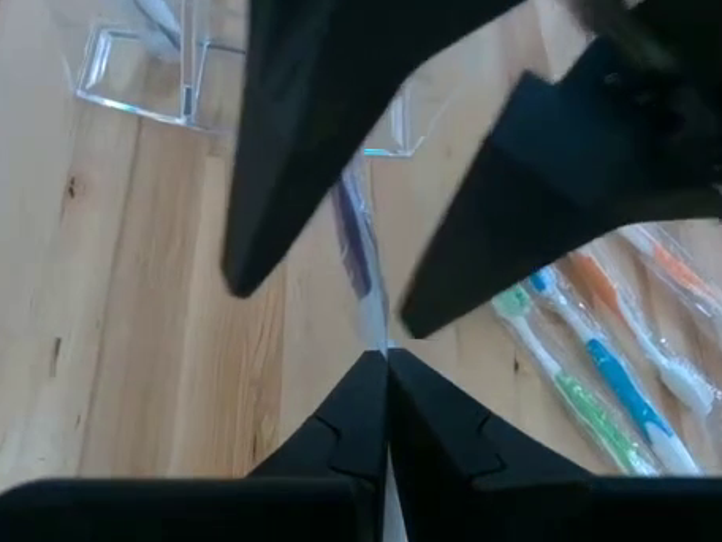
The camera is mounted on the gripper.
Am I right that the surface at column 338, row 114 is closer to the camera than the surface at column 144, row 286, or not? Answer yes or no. yes
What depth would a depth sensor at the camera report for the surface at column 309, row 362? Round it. about 0.23 m
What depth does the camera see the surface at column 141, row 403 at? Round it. about 0.21 m
